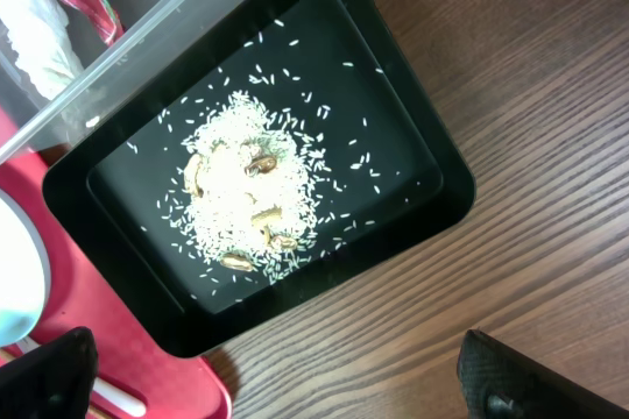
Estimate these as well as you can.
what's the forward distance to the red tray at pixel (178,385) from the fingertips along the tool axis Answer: The fingertips would draw even with the red tray at pixel (178,385) after a forward move of 19.2 cm.
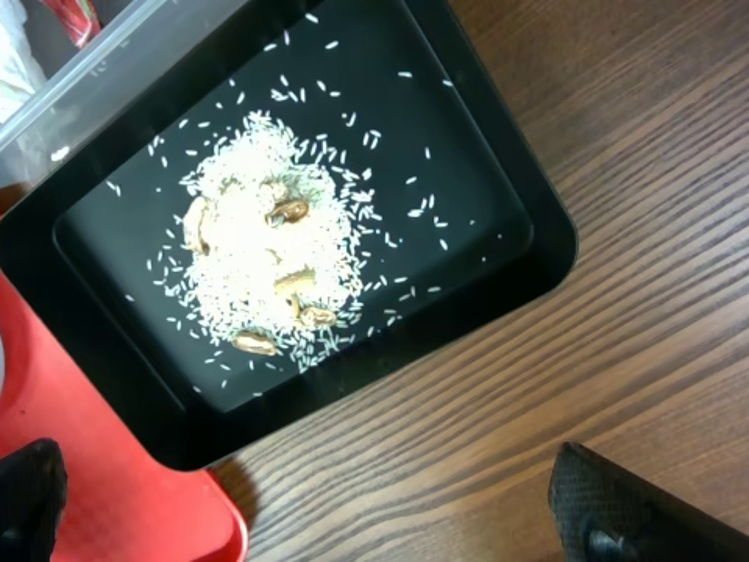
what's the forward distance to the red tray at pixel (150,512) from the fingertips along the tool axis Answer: The fingertips would draw even with the red tray at pixel (150,512) after a forward move of 19.8 cm.
